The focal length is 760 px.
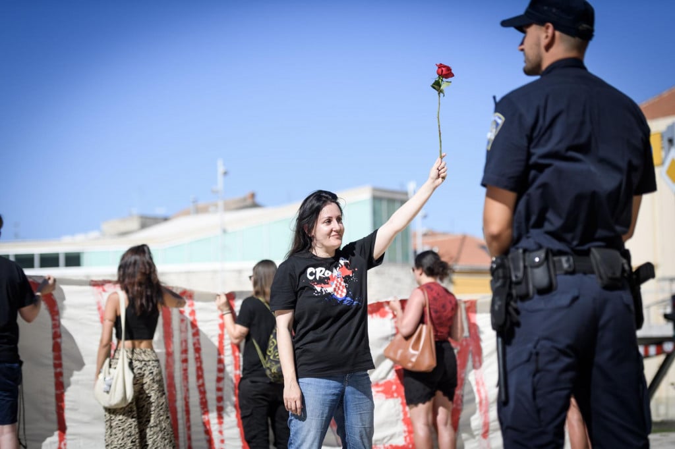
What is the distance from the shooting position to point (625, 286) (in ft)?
9.73

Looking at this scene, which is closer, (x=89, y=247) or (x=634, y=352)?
(x=634, y=352)

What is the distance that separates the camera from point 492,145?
306cm

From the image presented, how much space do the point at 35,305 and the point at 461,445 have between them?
4.37 meters

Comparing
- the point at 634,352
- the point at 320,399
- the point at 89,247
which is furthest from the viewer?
the point at 89,247

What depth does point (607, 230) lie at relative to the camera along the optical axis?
2.97m

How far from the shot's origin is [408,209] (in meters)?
4.62

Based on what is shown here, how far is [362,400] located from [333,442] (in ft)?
10.3

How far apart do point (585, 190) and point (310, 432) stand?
223 centimetres

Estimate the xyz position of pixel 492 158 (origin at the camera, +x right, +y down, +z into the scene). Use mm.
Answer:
(623, -267, 3045)

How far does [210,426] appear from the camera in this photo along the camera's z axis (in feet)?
24.6

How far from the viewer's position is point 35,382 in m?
7.12

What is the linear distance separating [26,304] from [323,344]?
9.42 feet

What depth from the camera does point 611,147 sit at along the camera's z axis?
3.01m

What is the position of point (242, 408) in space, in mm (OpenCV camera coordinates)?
(-776, 1512, 6203)

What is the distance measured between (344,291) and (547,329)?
1839mm

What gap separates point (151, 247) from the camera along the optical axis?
60.6 meters

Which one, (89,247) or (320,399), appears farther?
(89,247)

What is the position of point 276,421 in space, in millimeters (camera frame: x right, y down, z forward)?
(-505, 1636, 6266)

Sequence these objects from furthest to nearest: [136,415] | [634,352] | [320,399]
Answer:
1. [136,415]
2. [320,399]
3. [634,352]

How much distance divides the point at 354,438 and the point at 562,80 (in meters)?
2.44

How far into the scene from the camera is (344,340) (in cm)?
443

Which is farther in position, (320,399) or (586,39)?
(320,399)
